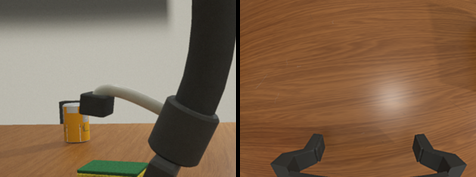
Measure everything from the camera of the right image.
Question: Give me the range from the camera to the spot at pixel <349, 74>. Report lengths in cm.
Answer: ~16 cm

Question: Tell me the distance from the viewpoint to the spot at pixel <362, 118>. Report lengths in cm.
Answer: ~15 cm

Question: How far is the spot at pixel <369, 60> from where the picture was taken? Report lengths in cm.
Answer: ~16 cm

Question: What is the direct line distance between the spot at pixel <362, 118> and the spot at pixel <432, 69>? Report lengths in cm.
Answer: ~10 cm

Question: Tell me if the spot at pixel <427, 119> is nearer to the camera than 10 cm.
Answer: no

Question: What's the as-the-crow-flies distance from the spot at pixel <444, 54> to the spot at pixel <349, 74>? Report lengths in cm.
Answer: ~12 cm

